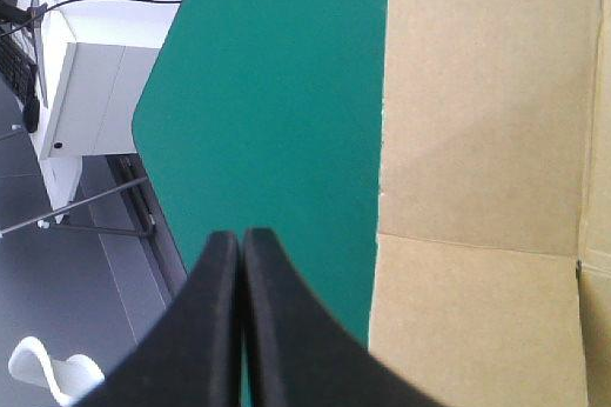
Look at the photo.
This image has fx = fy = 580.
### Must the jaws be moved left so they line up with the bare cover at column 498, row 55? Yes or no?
No.

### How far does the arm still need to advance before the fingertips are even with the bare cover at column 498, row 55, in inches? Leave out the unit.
7.4

